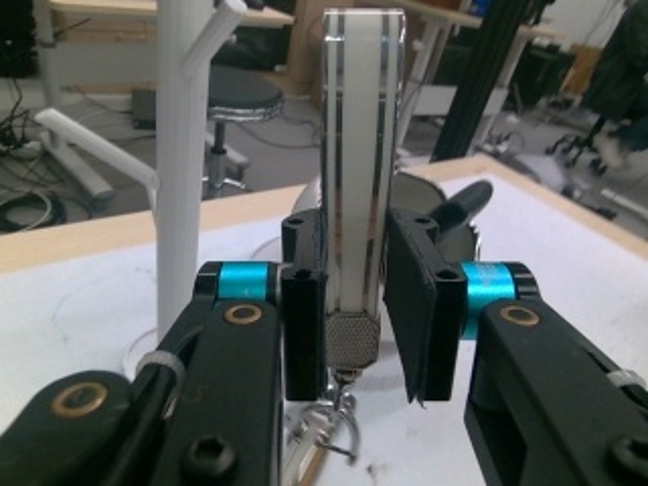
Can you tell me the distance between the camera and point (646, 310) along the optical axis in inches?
17.75

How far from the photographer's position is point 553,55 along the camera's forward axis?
381.8 cm

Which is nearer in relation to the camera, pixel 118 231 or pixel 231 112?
pixel 118 231

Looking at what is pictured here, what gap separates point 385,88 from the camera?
0.096m

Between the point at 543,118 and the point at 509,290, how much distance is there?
4352 millimetres

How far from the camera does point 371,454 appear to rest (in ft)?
0.840

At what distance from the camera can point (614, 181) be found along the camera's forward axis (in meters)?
2.806

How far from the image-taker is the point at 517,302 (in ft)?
0.253

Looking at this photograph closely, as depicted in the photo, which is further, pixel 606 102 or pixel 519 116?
pixel 519 116

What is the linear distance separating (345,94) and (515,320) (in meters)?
0.058

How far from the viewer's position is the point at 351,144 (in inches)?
3.91

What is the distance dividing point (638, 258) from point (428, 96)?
6.489ft

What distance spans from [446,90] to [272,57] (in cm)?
115.1

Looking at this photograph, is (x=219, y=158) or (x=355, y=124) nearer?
(x=355, y=124)

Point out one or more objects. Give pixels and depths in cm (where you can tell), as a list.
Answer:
- key ring (329, 426)
- white lanyard strap (363, 152): 10.0 cm

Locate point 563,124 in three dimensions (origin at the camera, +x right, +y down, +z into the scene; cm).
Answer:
(206.1, -102.0, 379.6)

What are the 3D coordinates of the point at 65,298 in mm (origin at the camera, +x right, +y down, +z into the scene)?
(-178, 38, 299)

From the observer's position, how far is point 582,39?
12.839 feet
